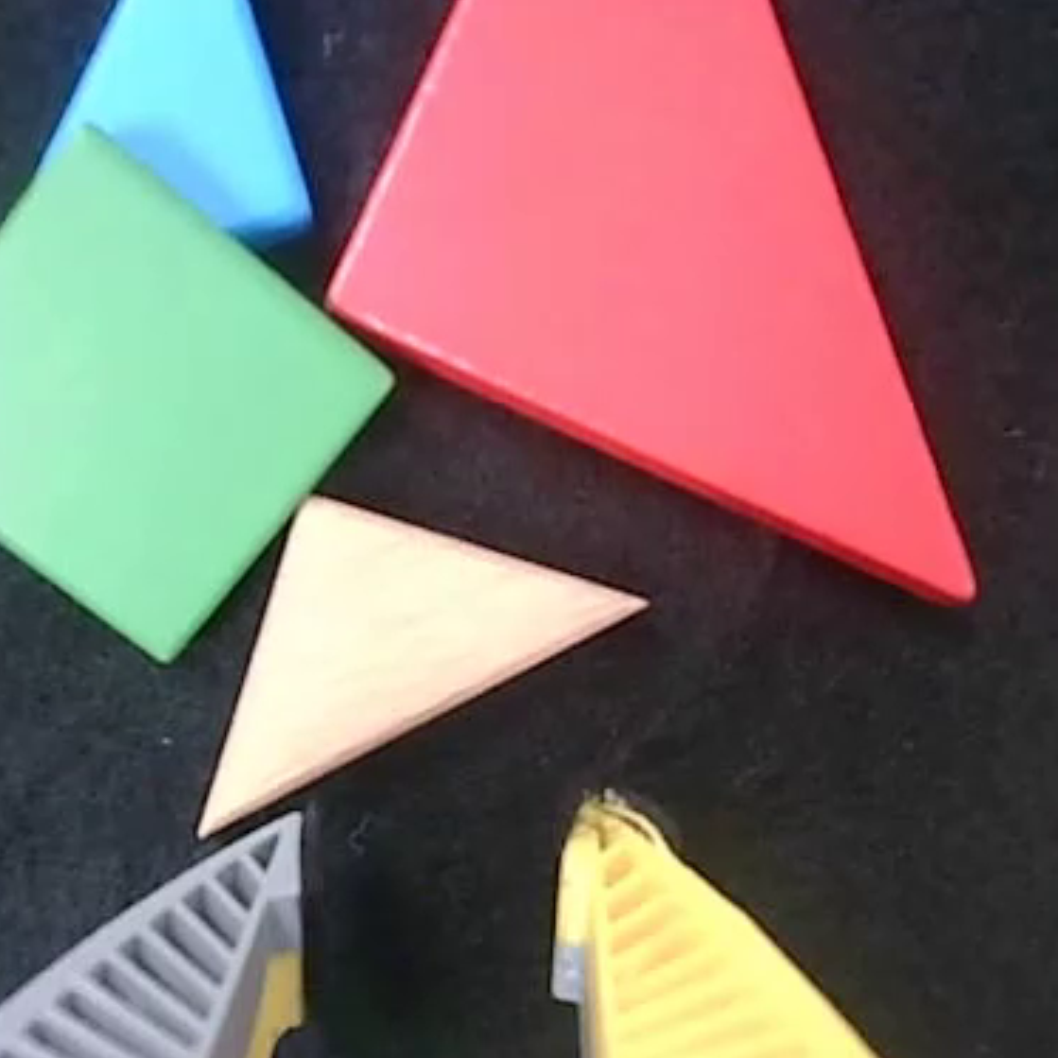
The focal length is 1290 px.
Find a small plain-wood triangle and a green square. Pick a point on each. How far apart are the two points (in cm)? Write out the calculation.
Small plain-wood triangle: pixel (390, 650), depth ≈ 12.3 cm
Green square: pixel (134, 395), depth ≈ 11.8 cm
Gap across the image ≈ 3.3 cm
Depth gap = 12.3 - 11.8 = 0.5 cm
Total distance = √(gap across the image² + depth gap²) = √(3.3² + 0.5²) = 3.3 cm
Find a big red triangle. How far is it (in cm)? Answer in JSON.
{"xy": [670, 276], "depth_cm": 12.3}
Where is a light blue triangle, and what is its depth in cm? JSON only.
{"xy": [185, 109], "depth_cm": 12.1}
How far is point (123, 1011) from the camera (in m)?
0.10
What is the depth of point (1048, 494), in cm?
13.1
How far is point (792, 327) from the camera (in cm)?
12.3
